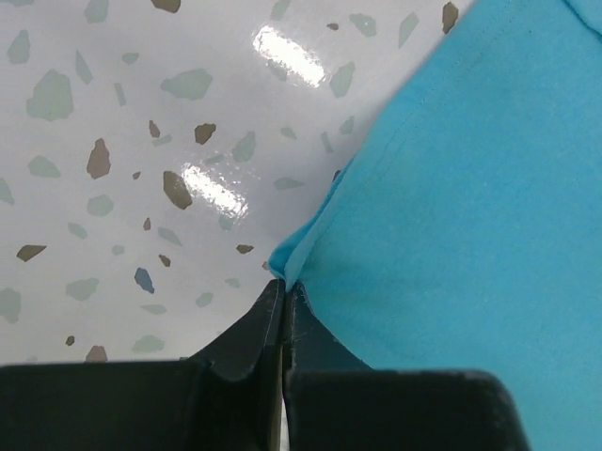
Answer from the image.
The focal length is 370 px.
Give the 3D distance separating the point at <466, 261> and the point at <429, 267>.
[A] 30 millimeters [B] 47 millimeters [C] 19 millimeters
C
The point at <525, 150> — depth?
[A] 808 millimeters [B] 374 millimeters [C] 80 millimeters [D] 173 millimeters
D
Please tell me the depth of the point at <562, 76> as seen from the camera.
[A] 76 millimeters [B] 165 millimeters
B
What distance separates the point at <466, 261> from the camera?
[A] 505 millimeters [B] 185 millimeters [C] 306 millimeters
B
